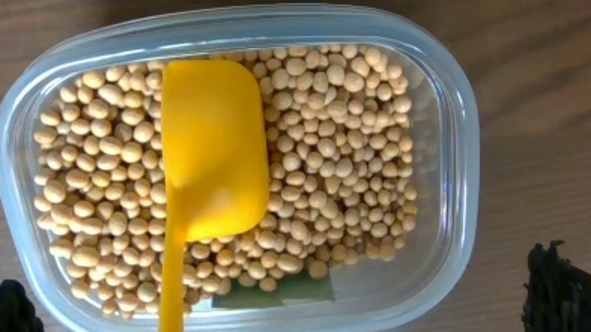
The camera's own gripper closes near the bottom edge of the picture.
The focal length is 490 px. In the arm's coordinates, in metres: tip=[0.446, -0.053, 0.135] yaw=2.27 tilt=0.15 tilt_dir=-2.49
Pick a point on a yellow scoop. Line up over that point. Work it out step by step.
Yellow scoop: at (214, 135)
Going straight down, the gripper lands at: (264, 185)
Offset right in the picture ~ -0.016 m
Offset up in the picture ~ 0.018 m
Picture right, in the arm's axes = (cos(yaw), sin(yaw)) = (cos(2.27), sin(2.27)) = (-0.644, 0.765)
Picture up, in the arm's axes = (-sin(yaw), cos(yaw)) = (-0.765, -0.644)
Move = offset right * picture right + offset up * picture up = -0.016 * (-0.644, 0.765) + 0.018 * (-0.765, -0.644) = (-0.003, -0.024) m
Target = tip + move = (0.446, -0.053) + (-0.003, -0.024) = (0.443, -0.077) m
Distance to move = sqrt((-0.003)**2 + (-0.024)**2) = 0.024 m
Lined up to begin with (within 0.02 m)? 0.024 >= 0.02, so no
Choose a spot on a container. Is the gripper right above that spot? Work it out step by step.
Container: at (387, 292)
Going straight down, the gripper lands at: (264, 185)
Offset right in the picture ~ 0.047 m
Offset up in the picture ~ -0.046 m
Picture right, in the arm's axes = (cos(yaw), sin(yaw)) = (cos(2.27), sin(2.27)) = (-0.644, 0.765)
Picture up, in the arm's axes = (-sin(yaw), cos(yaw)) = (-0.765, -0.644)
Move = offset right * picture right + offset up * picture up = 0.047 * (-0.644, 0.765) + (-0.046) * (-0.765, -0.644) = (0.005, 0.066) m
Target = tip + move = (0.446, -0.053) + (0.005, 0.066) = (0.451, 0.013) m
Distance to move = sqrt(0.005**2 + 0.066**2) = 0.066 m
Lined up (within 0.02 m)? 0.066 >= 0.02, so no
